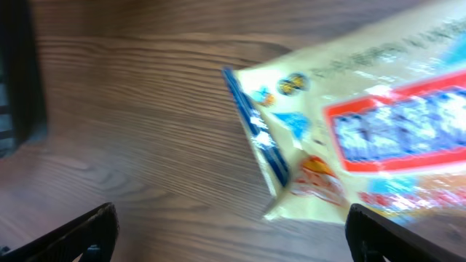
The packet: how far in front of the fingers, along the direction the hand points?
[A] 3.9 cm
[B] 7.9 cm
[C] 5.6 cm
C
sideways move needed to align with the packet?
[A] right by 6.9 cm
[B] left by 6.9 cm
A
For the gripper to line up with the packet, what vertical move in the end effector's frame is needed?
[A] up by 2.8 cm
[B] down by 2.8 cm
A
